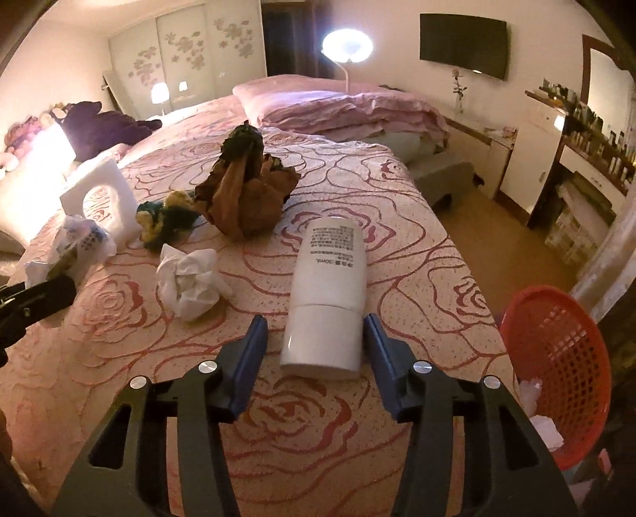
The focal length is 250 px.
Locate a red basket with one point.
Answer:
(556, 394)

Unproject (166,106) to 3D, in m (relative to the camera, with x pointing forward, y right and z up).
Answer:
(2.500, -2.139, 2.221)

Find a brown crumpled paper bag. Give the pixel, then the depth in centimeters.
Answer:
[243, 191], 15.3 centimeters

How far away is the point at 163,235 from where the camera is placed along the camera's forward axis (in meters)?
0.16

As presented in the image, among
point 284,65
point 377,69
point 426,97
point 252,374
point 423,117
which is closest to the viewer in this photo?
point 252,374

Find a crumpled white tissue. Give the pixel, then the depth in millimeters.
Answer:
(191, 278), 121 millimeters

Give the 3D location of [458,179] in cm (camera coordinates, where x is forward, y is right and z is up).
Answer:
(101.3, 70.7, 40.8)

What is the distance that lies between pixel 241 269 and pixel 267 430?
101 mm

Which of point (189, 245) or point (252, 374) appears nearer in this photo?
point (252, 374)

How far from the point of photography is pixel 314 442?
87 millimetres

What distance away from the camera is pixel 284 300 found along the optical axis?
140 mm

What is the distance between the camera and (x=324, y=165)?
257 millimetres

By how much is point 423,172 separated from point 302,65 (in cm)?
333.9

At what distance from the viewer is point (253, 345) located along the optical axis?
3.71 inches

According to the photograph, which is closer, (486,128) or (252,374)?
(252,374)

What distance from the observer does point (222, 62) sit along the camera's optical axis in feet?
7.89

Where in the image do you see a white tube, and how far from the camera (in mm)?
(327,294), 115 mm

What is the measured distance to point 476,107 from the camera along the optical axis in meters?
1.36

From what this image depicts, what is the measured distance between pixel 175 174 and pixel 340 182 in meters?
0.21

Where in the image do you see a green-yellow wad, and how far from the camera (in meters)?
[167,215], 0.164 meters

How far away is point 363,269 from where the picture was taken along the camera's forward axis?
0.447 ft

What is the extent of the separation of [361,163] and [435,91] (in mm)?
2292
